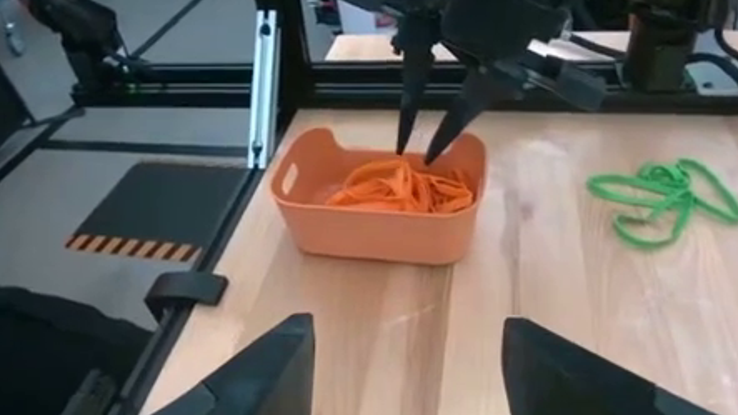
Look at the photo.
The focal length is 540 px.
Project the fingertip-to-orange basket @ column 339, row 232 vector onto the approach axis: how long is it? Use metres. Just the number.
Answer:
0.268
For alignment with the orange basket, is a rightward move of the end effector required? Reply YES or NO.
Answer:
NO
